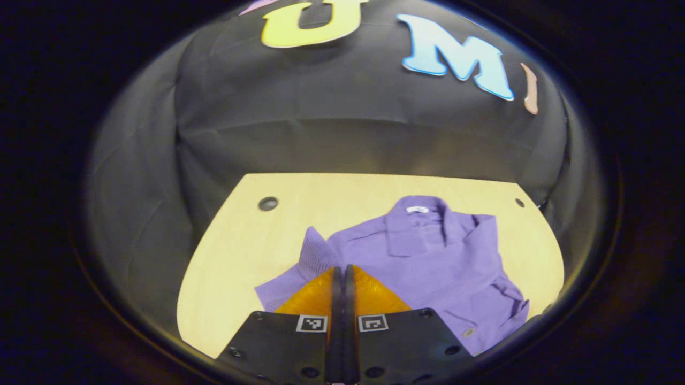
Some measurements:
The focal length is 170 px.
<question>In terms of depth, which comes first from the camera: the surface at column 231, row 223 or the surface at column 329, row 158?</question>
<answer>the surface at column 231, row 223</answer>
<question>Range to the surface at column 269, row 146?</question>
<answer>roughly 0.509 m</answer>
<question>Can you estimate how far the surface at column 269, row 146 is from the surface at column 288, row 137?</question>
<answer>roughly 0.079 m</answer>
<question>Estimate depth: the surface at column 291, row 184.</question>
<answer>roughly 0.501 m</answer>
